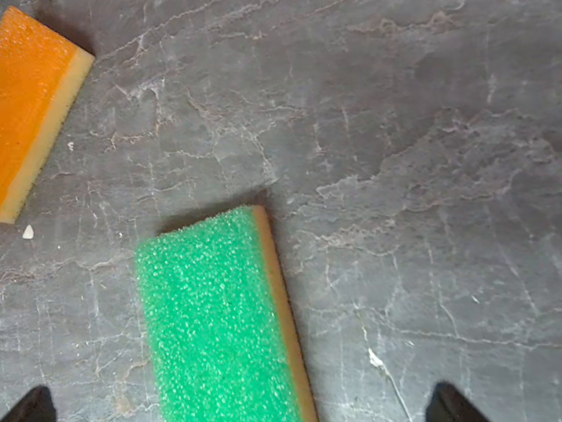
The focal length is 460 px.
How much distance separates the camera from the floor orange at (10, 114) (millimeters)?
Approx. 270 millimeters

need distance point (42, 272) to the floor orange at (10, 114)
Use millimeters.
Approx. 94 millimeters

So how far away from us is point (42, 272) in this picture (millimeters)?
Approx. 280 millimeters

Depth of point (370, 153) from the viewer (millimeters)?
Approx. 221 millimeters

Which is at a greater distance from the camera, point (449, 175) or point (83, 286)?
Point (83, 286)

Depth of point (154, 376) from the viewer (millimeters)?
Approx. 229 millimeters

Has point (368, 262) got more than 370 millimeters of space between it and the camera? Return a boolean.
False

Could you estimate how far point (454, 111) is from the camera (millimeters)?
Approx. 210 millimeters

